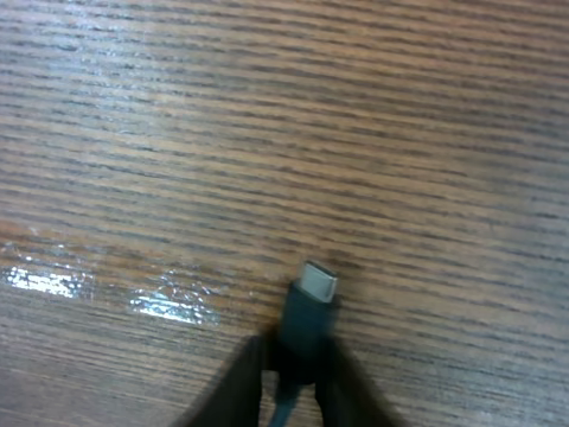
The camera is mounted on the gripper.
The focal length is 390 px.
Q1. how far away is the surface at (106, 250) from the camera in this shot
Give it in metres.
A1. 0.10 metres

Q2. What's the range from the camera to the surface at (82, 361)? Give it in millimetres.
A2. 106 millimetres

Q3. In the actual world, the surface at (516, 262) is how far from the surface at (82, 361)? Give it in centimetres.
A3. 11 centimetres

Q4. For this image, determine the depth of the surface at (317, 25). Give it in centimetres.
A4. 8 centimetres

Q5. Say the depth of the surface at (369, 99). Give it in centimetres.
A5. 8 centimetres

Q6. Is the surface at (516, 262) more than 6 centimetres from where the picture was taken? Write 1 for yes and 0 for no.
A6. 1

